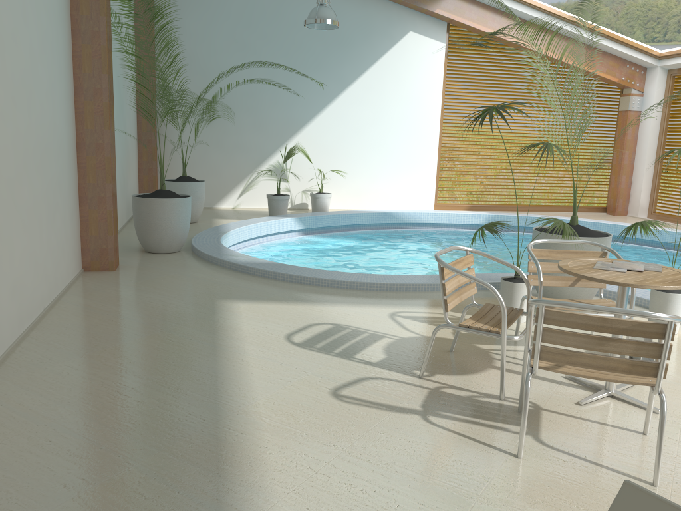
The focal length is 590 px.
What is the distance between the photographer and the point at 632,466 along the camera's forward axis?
2.59m

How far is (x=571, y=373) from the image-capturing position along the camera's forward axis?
268cm

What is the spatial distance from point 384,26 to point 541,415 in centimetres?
956

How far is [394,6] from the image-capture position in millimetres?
11080

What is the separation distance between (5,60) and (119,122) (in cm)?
476

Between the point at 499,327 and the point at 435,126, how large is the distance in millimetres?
8976

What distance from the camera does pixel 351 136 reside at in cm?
1139

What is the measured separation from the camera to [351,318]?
4578 millimetres

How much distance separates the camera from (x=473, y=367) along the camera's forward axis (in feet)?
12.0

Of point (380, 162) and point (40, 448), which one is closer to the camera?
point (40, 448)

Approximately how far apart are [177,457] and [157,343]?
1.46 m

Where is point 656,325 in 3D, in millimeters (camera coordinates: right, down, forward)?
(1291, 287, 2409)

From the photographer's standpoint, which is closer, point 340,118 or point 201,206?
point 201,206

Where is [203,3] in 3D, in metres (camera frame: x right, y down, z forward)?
(-2.41, -4.42, 10.36)

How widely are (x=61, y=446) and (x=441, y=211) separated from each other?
9.60 metres

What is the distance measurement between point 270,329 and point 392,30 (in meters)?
8.55

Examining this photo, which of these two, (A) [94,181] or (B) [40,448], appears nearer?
(B) [40,448]

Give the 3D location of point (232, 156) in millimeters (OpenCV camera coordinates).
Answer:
(-2012, -1838, 10979)

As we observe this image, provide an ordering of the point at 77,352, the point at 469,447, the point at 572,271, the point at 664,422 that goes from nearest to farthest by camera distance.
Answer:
1. the point at 664,422
2. the point at 469,447
3. the point at 572,271
4. the point at 77,352

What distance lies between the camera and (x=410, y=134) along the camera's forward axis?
458 inches

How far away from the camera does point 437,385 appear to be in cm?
337

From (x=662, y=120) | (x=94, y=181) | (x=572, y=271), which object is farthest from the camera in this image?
(x=662, y=120)

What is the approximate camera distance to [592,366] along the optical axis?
101 inches
